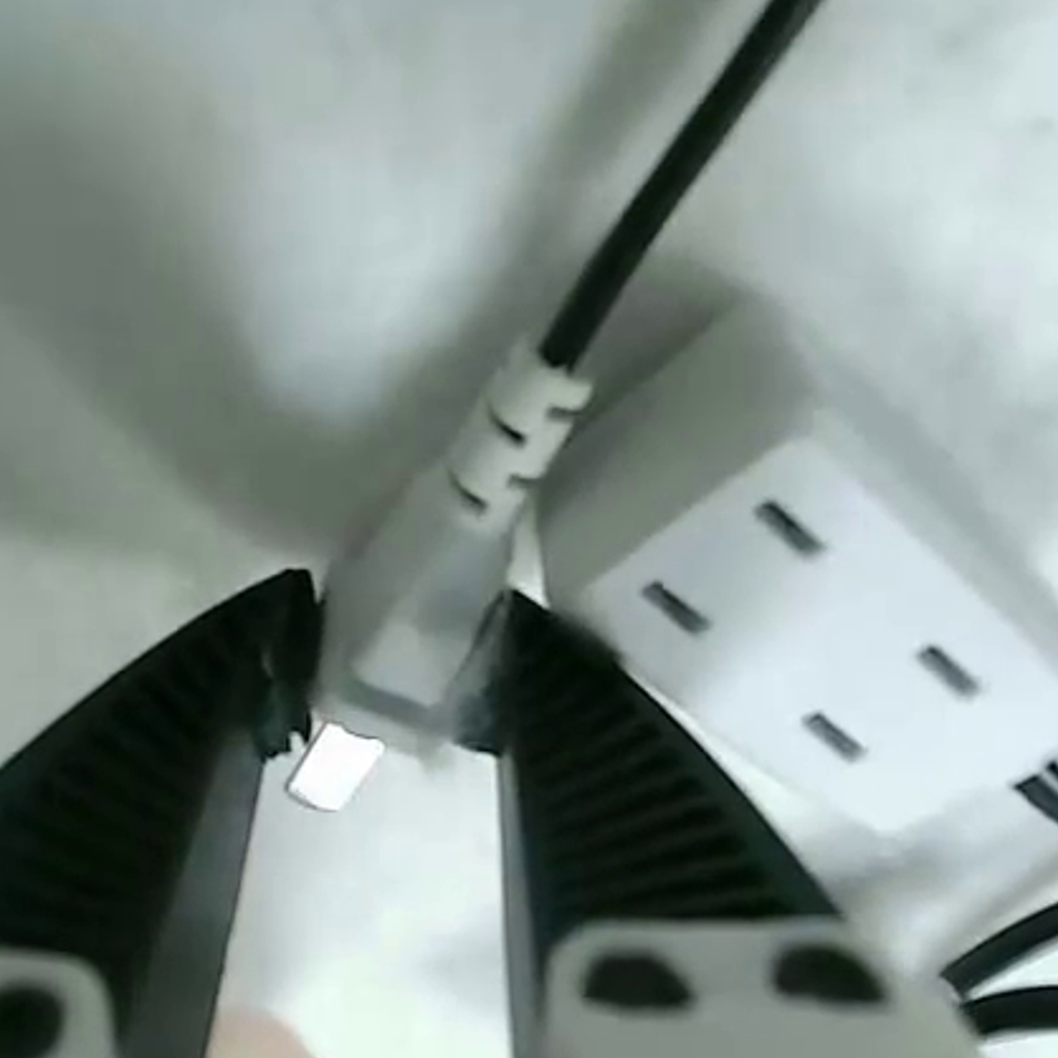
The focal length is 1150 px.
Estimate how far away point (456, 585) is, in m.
0.112
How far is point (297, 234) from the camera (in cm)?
10.6
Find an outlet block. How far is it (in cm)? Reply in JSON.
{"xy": [836, 649], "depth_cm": 10.4}
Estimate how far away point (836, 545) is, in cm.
9.8
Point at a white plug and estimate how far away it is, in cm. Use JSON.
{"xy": [444, 553], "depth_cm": 11.0}
